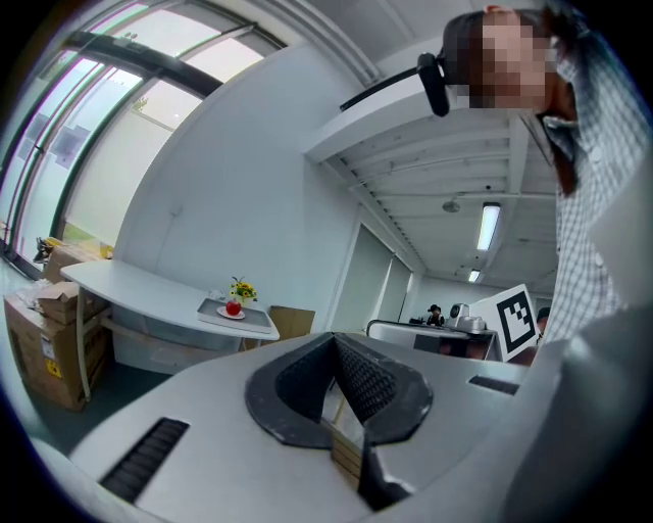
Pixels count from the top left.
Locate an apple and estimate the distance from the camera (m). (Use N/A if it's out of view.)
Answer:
[233, 307], 0.7 m
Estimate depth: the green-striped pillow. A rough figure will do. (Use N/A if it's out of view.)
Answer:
N/A
